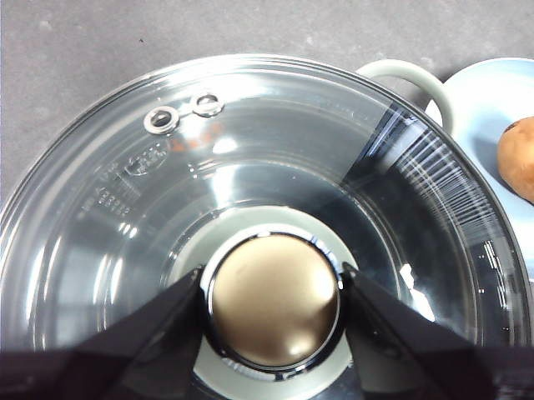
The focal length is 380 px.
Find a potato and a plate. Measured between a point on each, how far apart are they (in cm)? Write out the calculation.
Potato: at (519, 158), depth ≈ 30.2 cm
Plate: at (488, 100), depth ≈ 35.9 cm
Offset in the image plane ≈ 6.2 cm
Depth offset = 35.9 − 30.2 = 5.7 cm
Straight-line distance = √(offset in the image plane² + depth offset²) = √(6.2² + 5.7²) = 8.4 cm
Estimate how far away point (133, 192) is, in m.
0.197
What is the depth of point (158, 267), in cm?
20.5
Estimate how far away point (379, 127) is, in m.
0.202
